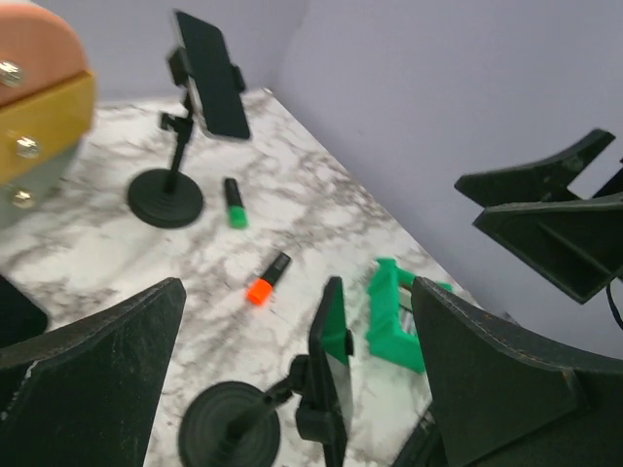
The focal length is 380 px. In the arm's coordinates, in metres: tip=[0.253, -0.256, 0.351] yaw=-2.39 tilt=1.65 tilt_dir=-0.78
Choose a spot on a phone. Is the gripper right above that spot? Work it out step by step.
Phone: at (212, 83)
Going straight down, the gripper lands: below the picture
Offset right in the picture: about -0.072 m
Offset up in the picture: about 0.319 m
Picture right, in the arm's axes = (cos(yaw), sin(yaw)) = (cos(-2.39), sin(-2.39)) = (-0.731, -0.683)
Picture up, in the arm's axes = (-sin(yaw), cos(yaw)) = (0.683, -0.731)
Move = offset right * picture right + offset up * picture up = -0.072 * (-0.731, -0.683) + 0.319 * (0.683, -0.731) = (0.271, -0.184) m
New position = tip + move = (0.253, -0.256) + (0.271, -0.184) = (0.524, -0.440) m
Length of the move = sqrt(0.271^2 + (-0.184)^2) = 0.328 m
Lined up (within 0.02 m)? 0.328 >= 0.02, so no
